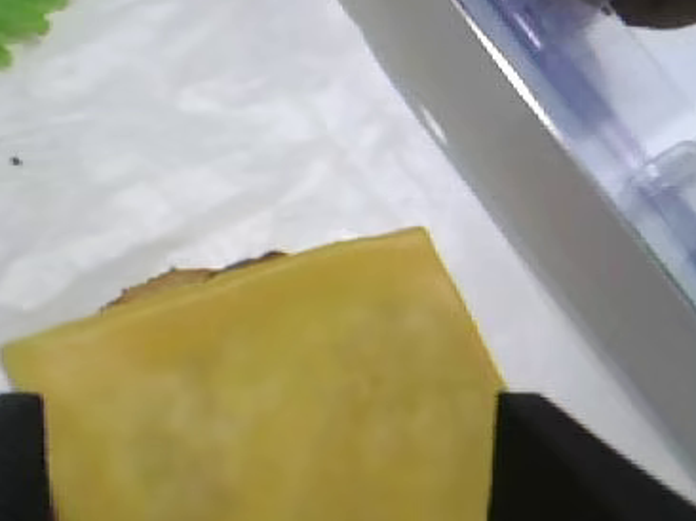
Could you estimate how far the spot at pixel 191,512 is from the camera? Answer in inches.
5
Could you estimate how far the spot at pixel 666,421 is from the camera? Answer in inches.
10
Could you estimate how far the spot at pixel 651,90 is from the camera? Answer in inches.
12
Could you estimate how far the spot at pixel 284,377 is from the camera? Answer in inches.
6
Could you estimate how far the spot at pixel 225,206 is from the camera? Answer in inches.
8
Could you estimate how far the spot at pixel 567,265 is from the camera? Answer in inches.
10
